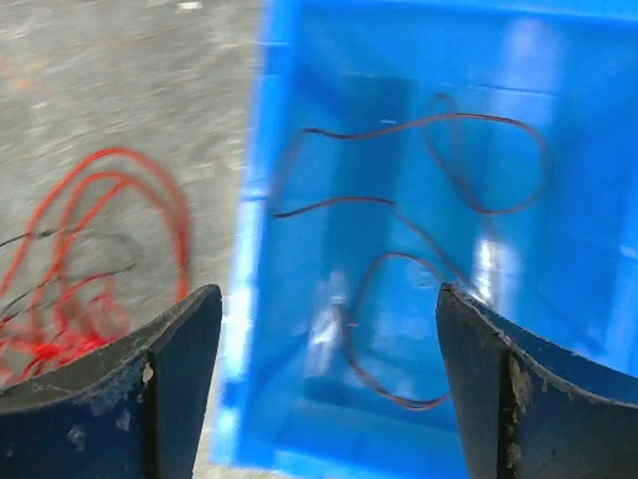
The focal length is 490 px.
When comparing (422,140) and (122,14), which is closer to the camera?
(422,140)

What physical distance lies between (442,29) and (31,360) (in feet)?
1.167

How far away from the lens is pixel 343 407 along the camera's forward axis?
30.3 cm

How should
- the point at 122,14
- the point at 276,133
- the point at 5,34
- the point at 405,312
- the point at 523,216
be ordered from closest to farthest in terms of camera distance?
the point at 276,133
the point at 523,216
the point at 405,312
the point at 122,14
the point at 5,34

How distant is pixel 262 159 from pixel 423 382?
0.177 meters

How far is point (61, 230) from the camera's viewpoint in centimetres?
34.6

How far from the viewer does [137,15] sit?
0.318 m

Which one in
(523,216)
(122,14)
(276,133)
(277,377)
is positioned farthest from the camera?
(122,14)

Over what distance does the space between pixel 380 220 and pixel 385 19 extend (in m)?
0.125

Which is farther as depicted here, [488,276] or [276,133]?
[488,276]

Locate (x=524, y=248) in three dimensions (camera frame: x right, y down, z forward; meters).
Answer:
(0.117, 0.005, 0.271)

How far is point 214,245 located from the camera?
31.9 centimetres

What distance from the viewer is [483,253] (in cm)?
27.7

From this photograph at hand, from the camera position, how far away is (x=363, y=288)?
29.5 cm

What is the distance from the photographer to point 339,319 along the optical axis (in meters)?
0.300

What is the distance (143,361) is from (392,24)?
0.164 meters

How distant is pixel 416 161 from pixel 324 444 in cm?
16.8

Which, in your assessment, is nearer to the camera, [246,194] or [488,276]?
[246,194]

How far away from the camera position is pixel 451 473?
25.4 cm

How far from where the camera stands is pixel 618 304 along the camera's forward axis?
0.163 meters

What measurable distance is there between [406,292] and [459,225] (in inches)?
1.99

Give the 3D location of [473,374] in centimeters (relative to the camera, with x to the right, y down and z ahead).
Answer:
(3.6, 3.1, 11.1)

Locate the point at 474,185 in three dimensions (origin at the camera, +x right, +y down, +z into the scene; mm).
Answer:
(89, -31, 275)
